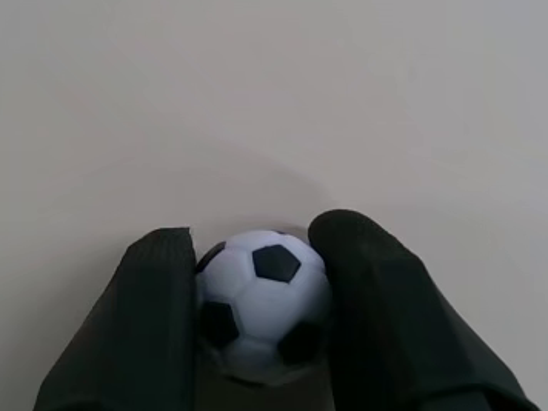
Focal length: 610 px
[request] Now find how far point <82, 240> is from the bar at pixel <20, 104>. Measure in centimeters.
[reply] Not found.
[request] Point to the soccer ball, then give the depth in centimeters.
[reply] <265, 307>, 8 cm
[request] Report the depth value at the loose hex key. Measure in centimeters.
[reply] No loose hex key in view.
